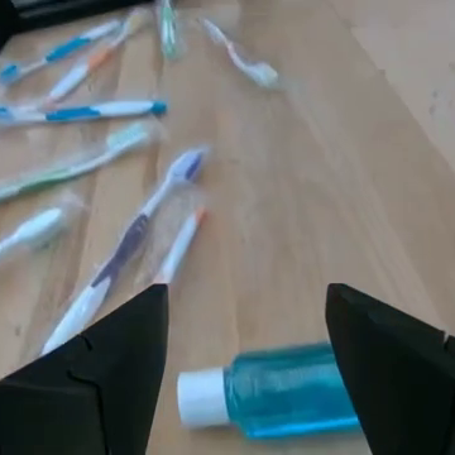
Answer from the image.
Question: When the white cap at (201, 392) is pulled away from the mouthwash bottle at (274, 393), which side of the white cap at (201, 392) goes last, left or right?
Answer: right

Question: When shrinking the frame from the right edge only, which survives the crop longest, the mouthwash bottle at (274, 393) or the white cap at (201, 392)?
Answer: the white cap

